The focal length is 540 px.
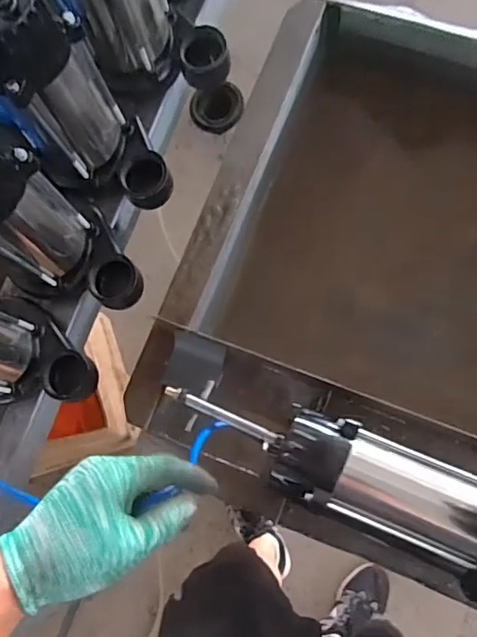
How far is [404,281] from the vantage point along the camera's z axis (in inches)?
33.09

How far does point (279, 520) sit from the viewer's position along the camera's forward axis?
0.557 meters

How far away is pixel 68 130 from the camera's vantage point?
0.584 metres

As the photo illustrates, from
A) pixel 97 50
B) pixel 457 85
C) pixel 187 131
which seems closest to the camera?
pixel 97 50

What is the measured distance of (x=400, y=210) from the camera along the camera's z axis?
83.4 centimetres

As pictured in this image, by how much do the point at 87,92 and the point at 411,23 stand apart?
0.394 meters

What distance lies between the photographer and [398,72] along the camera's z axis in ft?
2.596

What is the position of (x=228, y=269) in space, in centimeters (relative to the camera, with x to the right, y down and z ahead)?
(-1.3, -5.5, 67.7)

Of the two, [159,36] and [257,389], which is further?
[159,36]

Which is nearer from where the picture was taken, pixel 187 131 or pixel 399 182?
pixel 399 182

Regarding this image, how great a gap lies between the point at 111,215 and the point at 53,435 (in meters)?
0.715

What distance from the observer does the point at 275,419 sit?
23.04 inches

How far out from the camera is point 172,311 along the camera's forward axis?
0.627 meters

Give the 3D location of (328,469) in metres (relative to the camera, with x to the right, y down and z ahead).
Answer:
(0.080, 0.135, 0.470)

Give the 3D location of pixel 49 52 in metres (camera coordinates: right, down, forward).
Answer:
(-0.162, -0.223, 0.498)

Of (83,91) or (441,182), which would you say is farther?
(441,182)

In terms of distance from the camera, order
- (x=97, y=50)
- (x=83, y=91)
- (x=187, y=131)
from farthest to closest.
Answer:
(x=187, y=131)
(x=97, y=50)
(x=83, y=91)

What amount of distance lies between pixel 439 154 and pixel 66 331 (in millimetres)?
565

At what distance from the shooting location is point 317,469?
0.472 metres

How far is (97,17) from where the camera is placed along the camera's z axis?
60.2 cm

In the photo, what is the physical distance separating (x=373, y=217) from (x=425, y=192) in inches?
3.07

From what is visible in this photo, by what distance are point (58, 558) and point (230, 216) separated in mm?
438

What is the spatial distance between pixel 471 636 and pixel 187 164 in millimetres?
1405
